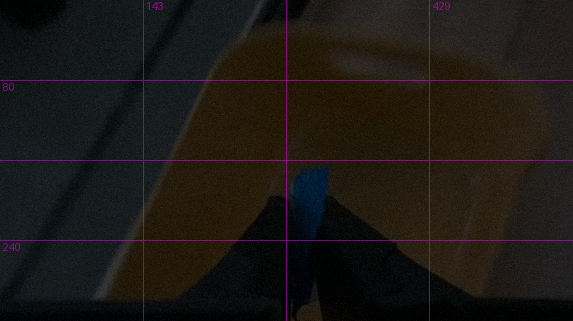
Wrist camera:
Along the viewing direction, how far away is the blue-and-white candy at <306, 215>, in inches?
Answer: 3.7 inches
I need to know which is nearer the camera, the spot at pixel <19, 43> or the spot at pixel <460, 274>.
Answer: the spot at pixel <460, 274>
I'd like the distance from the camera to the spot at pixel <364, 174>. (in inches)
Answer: 9.2 inches
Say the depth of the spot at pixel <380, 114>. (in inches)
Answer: 8.8 inches
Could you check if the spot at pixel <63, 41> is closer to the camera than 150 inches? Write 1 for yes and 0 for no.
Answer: 1
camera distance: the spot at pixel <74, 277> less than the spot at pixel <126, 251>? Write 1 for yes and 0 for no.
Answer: 0
